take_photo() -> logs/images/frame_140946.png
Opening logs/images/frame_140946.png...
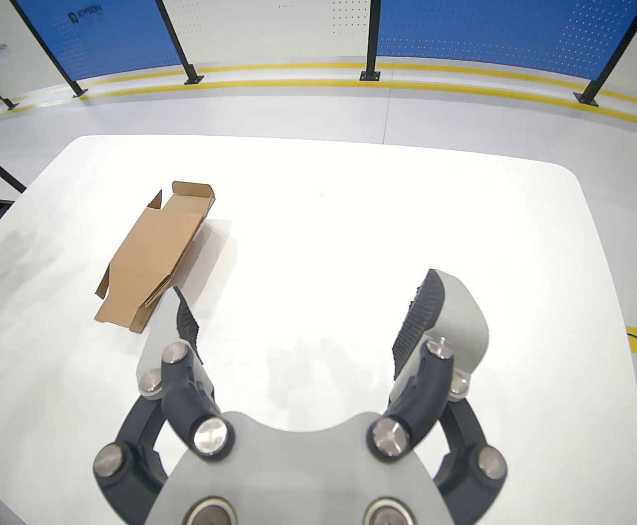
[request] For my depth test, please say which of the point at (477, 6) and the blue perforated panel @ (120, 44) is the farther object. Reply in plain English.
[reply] Between the blue perforated panel @ (120, 44) and the point at (477, 6), the one that lies farther from the camera is the blue perforated panel @ (120, 44).
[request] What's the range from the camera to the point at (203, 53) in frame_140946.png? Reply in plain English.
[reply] The point at (203, 53) in frame_140946.png appears at a camera distance of 180.6cm.
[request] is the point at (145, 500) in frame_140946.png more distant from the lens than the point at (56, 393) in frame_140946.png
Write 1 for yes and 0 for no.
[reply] 0
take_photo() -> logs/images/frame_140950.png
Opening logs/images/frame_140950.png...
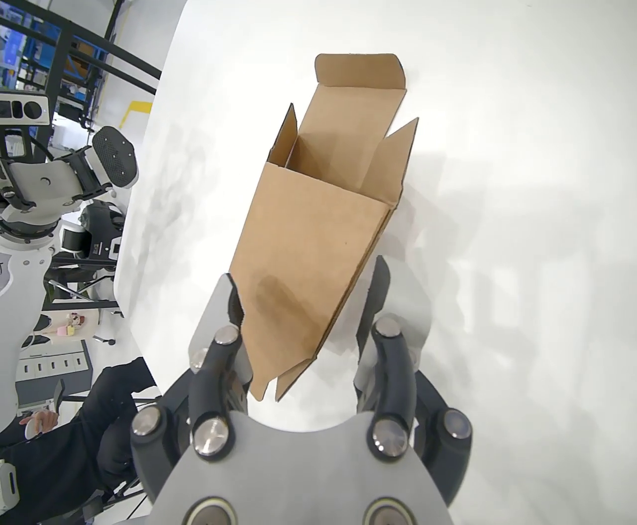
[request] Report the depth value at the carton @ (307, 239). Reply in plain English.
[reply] The carton @ (307, 239) has a depth from the camera of 13.0cm.
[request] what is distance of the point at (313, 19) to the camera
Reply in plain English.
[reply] The camera sees the point at (313, 19) at a depth of 21.6cm.
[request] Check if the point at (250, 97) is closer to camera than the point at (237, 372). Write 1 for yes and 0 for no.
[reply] 0
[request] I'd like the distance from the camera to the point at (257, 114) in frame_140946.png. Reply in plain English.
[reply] The distance between the lens and the point at (257, 114) in frame_140946.png is 157.8cm.
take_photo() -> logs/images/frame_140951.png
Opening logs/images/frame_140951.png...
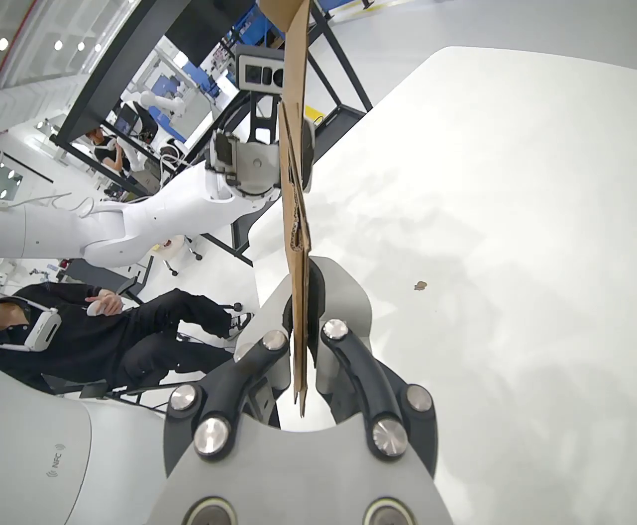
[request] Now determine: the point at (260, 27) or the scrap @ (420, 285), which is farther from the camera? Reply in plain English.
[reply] Of the point at (260, 27) and the scrap @ (420, 285), the one sitting further away is the point at (260, 27).
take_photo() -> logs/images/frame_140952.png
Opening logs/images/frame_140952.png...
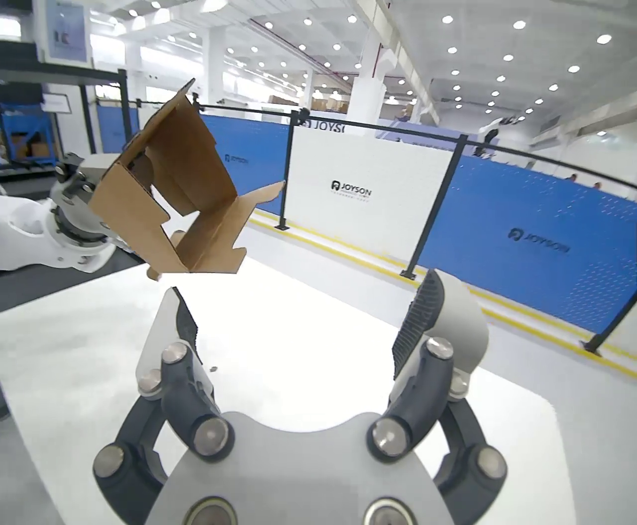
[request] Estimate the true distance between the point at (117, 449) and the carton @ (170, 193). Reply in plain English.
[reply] The direct distance between the point at (117, 449) and the carton @ (170, 193) works out to 23.1cm.
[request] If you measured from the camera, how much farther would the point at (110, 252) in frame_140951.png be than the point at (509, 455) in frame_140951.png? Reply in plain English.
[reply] The difference in camera distance, the point at (110, 252) in frame_140951.png minus the point at (509, 455) in frame_140951.png, is 26.3cm.
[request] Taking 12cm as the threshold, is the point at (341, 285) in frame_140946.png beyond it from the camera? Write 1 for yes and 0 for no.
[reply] 1
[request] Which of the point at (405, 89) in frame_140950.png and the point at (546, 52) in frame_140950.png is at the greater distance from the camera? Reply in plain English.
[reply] When the point at (405, 89) in frame_140950.png and the point at (546, 52) in frame_140950.png are compared by camera distance, the farther is the point at (405, 89) in frame_140950.png.
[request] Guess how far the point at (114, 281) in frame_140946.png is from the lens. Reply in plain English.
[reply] The picture puts the point at (114, 281) in frame_140946.png at a depth of 25.2cm.
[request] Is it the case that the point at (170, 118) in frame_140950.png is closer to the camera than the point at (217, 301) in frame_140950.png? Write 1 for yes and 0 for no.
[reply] 0
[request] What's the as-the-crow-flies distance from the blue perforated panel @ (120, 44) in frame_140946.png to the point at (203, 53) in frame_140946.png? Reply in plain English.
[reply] Between the blue perforated panel @ (120, 44) in frame_140946.png and the point at (203, 53) in frame_140946.png, the distance is 58.3cm.
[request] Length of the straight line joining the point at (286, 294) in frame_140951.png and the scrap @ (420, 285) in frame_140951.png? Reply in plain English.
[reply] The distance from the point at (286, 294) in frame_140951.png to the scrap @ (420, 285) in frame_140951.png is 22.3cm.
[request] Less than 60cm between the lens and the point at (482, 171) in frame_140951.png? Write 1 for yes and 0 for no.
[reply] 1
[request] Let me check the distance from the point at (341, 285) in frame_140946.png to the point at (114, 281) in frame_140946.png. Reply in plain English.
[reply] The point at (114, 281) in frame_140946.png lies at a distance from the point at (341, 285) in frame_140946.png of about 24.7cm.
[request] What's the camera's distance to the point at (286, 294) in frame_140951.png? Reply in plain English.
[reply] The distance between the lens and the point at (286, 294) in frame_140951.png is 10.6cm.
